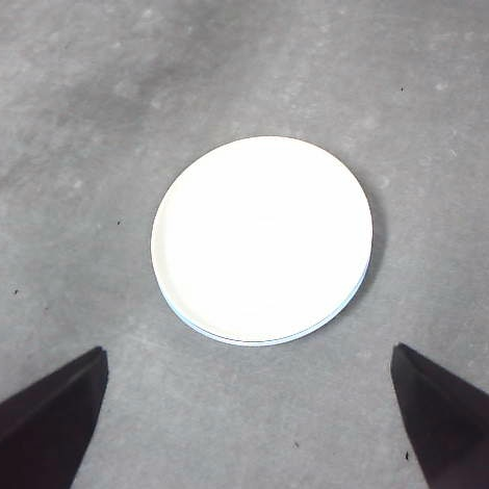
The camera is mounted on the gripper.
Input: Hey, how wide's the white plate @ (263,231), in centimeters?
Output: 21.0
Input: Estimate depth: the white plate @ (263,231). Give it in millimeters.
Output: 460
